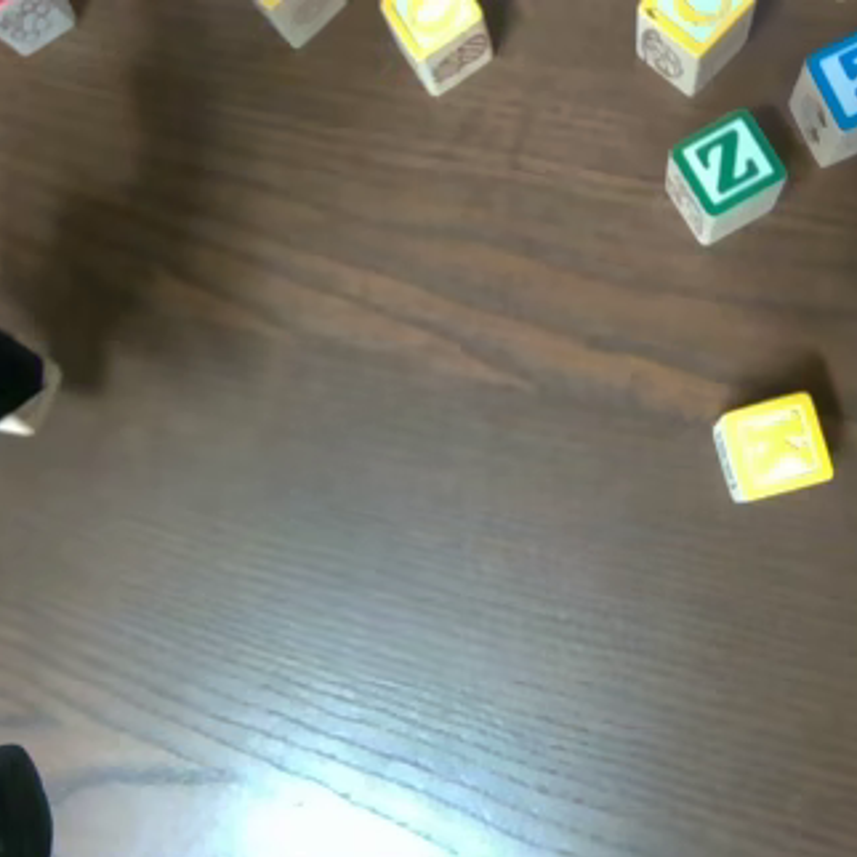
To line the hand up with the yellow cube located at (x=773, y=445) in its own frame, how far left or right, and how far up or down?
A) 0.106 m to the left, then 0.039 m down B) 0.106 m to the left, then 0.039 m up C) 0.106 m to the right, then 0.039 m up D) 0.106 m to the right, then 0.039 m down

D

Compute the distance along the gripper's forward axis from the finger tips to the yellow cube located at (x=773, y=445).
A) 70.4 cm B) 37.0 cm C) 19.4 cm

C

